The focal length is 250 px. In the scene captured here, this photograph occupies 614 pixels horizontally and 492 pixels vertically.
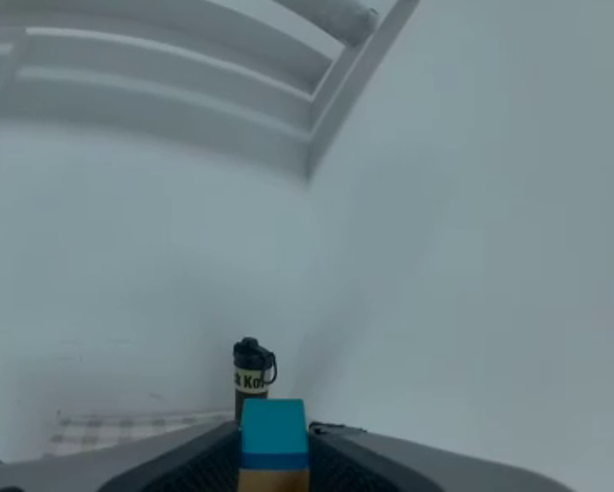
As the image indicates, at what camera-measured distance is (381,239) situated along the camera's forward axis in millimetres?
548

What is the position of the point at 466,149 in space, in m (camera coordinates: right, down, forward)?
(0.282, -0.179, 0.420)

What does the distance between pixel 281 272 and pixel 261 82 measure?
0.648 metres

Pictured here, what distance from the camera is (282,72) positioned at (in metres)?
0.869

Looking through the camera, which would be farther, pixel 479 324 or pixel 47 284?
pixel 47 284

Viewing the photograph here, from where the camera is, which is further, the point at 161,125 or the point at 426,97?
the point at 161,125

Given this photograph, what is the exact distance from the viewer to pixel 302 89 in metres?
0.907

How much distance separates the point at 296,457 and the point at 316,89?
3.470 feet

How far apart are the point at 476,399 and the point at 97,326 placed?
75.1cm

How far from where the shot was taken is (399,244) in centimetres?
50.7

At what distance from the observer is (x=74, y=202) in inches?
17.67

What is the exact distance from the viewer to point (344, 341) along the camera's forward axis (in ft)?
1.856

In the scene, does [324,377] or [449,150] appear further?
[324,377]

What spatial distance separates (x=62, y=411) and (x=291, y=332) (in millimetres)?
644

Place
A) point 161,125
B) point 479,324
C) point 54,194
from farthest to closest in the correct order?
point 161,125
point 54,194
point 479,324

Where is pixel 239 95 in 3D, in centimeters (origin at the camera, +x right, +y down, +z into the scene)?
(-19.9, -48.3, 75.0)

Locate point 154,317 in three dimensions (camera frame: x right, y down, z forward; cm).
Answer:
(-35.9, 15.9, 50.8)

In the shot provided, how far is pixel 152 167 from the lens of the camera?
22.44 inches

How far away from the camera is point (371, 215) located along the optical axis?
58.4cm

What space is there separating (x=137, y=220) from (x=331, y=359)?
58.7 cm

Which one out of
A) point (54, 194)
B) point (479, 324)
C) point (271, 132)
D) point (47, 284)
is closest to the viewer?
point (479, 324)

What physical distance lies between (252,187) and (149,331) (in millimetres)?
477

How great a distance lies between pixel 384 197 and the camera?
22.13 inches
